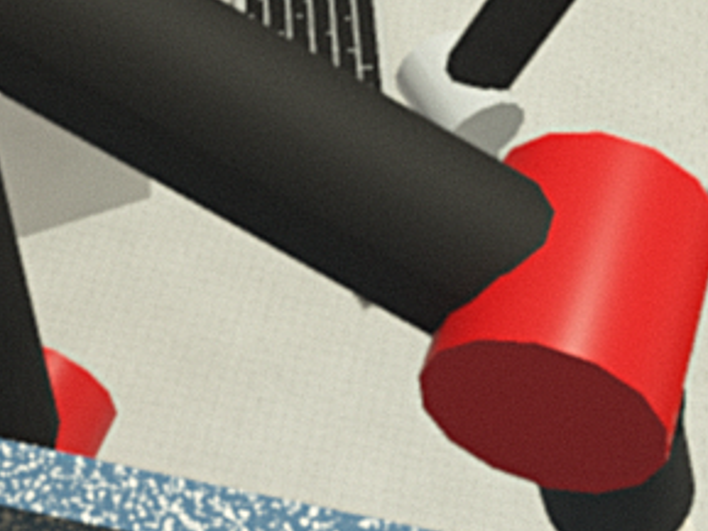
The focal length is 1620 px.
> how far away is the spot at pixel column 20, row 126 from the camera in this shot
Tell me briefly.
Approximately 112.5 cm.
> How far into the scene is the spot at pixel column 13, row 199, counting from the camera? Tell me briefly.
About 118.8 cm.
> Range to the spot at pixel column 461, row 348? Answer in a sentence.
It's 59.8 cm away.
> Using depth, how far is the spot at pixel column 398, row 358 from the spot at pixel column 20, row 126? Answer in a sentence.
It comes to 32.3 cm.
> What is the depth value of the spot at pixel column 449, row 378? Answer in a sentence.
The spot at pixel column 449, row 378 sits about 61.6 cm away.
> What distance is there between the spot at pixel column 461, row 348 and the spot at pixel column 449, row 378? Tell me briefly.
Straight line: 2.2 cm.
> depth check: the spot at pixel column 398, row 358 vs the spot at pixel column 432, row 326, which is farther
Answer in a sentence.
My answer is the spot at pixel column 398, row 358.
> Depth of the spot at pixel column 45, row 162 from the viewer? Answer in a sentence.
I'd say 117.1 cm.
